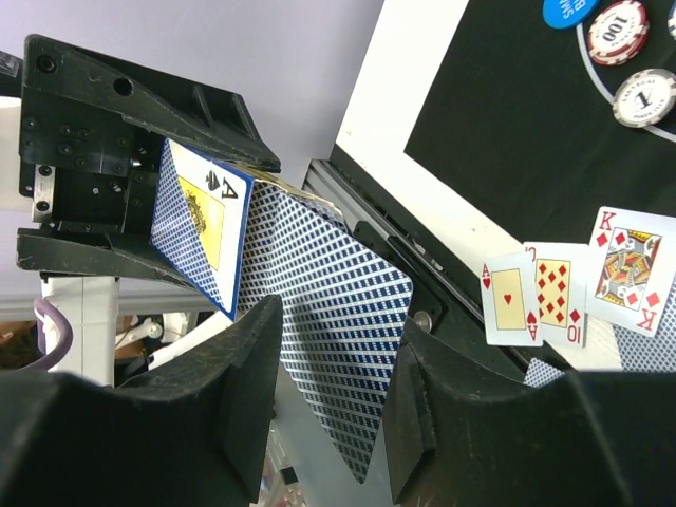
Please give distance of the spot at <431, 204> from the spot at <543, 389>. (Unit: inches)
About 18.7 inches
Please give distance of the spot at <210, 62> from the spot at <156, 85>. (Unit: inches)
About 16.3 inches
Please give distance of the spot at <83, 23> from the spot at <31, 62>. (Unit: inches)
About 15.6 inches
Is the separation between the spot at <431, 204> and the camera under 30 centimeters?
No
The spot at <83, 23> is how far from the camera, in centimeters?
About 48.9 centimeters
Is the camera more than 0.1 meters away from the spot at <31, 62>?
Yes
